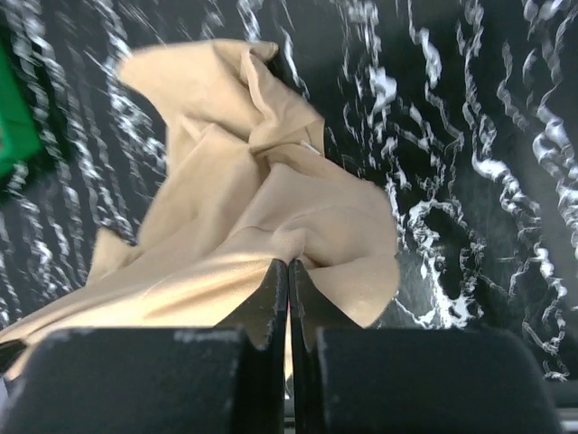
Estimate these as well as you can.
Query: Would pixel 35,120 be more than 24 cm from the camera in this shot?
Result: yes
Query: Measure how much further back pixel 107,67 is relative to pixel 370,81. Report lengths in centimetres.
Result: 11.8 cm
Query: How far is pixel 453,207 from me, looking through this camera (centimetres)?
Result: 37.0 cm
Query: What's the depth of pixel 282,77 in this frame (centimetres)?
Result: 41.2 cm
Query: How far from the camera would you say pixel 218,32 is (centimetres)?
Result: 43.2 cm
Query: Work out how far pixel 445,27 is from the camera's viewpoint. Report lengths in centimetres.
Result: 34.8 cm
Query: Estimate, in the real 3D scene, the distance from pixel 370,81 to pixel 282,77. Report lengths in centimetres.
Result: 10.3 cm
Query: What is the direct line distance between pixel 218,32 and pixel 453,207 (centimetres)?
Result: 34.6 cm
